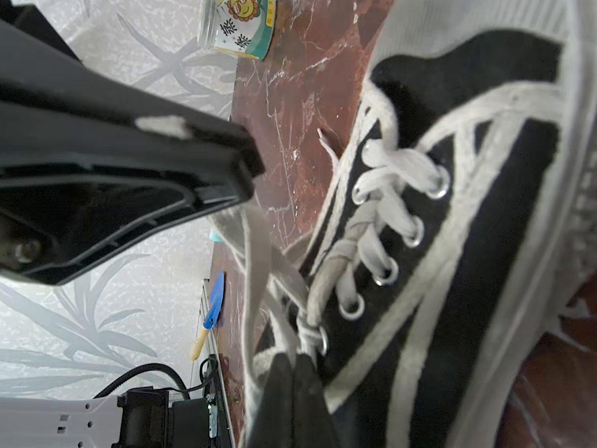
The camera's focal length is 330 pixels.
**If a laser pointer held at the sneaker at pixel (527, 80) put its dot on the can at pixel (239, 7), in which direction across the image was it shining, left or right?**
left

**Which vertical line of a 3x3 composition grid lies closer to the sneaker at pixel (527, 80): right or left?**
right

